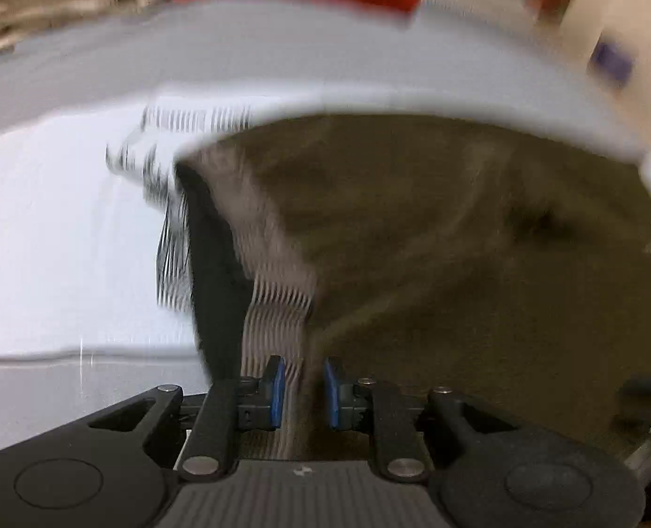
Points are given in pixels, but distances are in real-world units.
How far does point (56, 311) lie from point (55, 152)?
0.692 feet

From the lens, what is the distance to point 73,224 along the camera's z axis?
0.830 ft

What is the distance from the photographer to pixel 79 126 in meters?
0.322

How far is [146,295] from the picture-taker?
0.231m

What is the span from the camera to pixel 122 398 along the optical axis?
18.9 centimetres

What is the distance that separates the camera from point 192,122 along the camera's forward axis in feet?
1.118

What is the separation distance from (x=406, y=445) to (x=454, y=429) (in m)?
0.013

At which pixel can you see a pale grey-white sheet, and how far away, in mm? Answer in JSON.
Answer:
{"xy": [56, 249], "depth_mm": 237}

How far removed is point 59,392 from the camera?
17.9cm

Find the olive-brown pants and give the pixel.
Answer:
(455, 249)

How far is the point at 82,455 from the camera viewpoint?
56mm

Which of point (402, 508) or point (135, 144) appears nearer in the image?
point (402, 508)

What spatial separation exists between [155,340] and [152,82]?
35.5cm

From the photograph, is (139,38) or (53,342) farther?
(139,38)

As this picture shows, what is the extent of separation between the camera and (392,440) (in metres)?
0.066

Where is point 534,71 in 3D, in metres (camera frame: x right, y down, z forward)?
(0.542, -0.502, 0.688)

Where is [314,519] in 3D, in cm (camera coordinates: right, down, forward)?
(-0.1, 4.0, 4.5)

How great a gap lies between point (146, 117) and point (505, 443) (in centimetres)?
42.2
